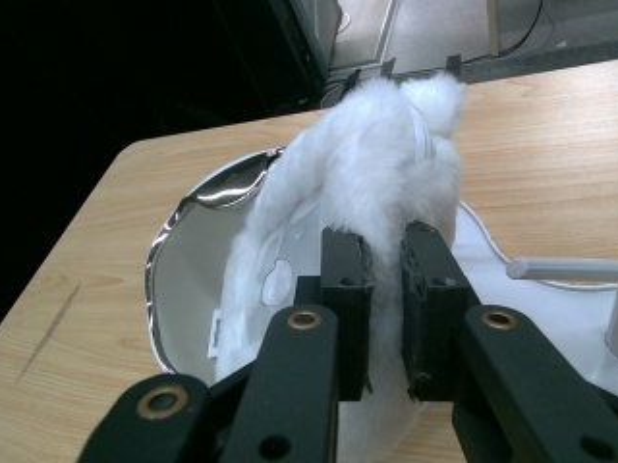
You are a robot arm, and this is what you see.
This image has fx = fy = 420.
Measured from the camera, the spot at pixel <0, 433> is 13 inches away.
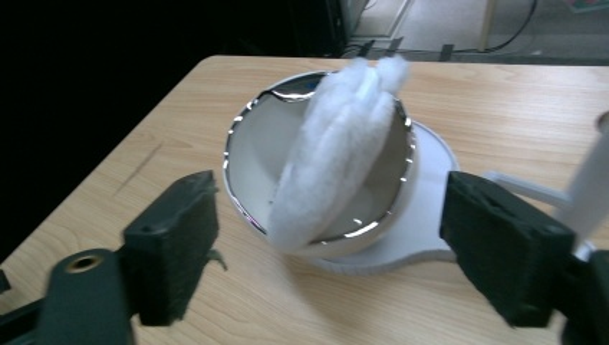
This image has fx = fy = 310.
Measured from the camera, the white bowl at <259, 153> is 10 inches away.
